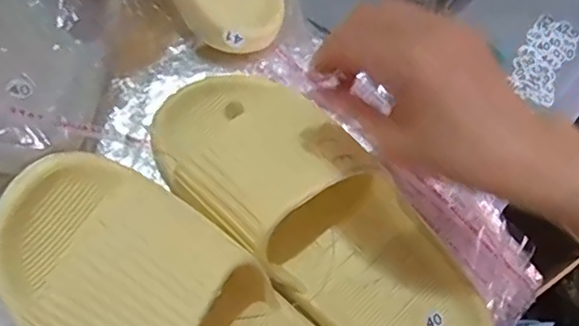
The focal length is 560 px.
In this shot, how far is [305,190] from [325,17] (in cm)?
18.9

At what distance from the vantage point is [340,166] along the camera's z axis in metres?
0.325

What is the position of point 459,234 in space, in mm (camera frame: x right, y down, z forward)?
(117, 49, 375)

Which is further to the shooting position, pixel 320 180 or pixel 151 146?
pixel 151 146

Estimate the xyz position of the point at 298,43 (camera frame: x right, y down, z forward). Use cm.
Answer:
(0.8, -8.9, 43.1)

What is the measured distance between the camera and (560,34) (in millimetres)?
437

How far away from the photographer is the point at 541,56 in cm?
43.5

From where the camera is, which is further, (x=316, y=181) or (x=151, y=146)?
(x=151, y=146)

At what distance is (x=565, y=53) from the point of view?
1.428 ft

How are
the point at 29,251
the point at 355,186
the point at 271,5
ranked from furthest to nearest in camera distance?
the point at 271,5 → the point at 355,186 → the point at 29,251

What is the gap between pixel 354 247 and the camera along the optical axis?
353 mm

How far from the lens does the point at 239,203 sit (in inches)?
12.63

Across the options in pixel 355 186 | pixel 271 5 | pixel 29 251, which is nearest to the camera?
pixel 29 251

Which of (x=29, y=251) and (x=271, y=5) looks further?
(x=271, y=5)

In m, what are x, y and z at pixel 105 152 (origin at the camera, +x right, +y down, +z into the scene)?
(-0.117, -0.006, 0.388)

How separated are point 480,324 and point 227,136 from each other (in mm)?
195

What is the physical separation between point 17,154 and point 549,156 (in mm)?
279

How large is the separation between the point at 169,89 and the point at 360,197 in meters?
0.152

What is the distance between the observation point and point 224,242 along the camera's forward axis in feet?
1.009

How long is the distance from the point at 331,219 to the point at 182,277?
0.337ft

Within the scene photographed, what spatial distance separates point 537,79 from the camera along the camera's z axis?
427 millimetres

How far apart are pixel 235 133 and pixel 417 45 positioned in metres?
0.139

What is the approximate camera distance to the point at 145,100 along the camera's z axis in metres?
0.397
